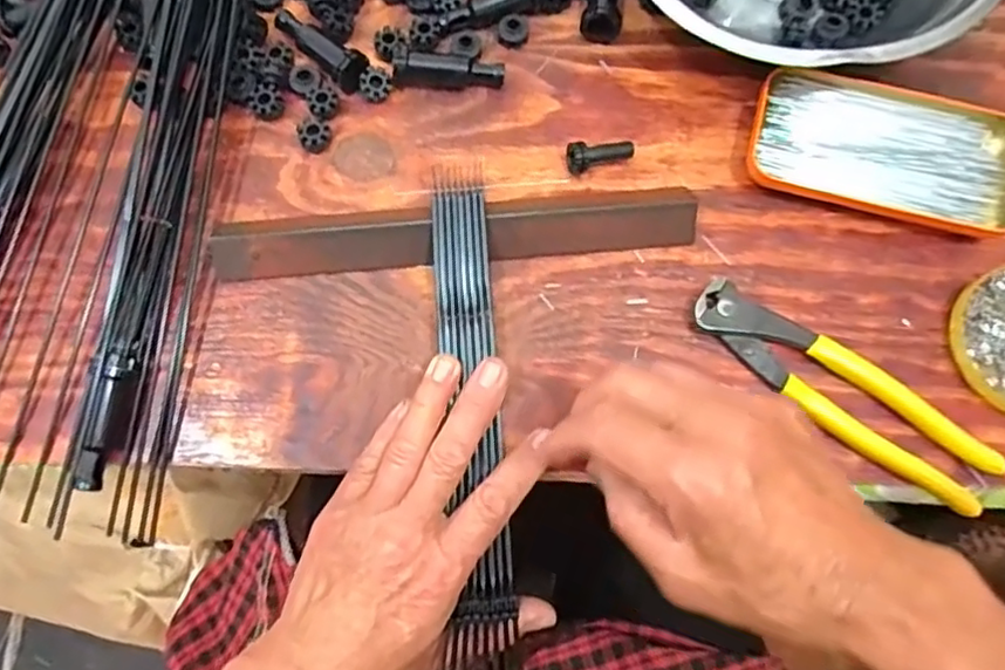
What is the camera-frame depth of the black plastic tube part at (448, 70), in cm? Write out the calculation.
Edge pixels: (392, 68), (505, 73)
Physical size across the view ≈ 6.6 cm
Apparent size = √((505 - 392)² + (73 - 68)²) = 113 px
Focal length ≈ 700 px
Distance from the camera = focal length · physical size / apparent size = 700 · 6.6 / 113 = 40.9 cm
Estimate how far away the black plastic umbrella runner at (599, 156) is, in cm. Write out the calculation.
Edge pixels: (565, 161), (633, 144)
Physical size across the view ≈ 4.0 cm
Apparent size = √((633 - 565)² + (161 - 144)²) = 70 px
Distance from the camera = focal length · physical size / apparent size = 700 · 4.0 / 70 = 40.0 cm
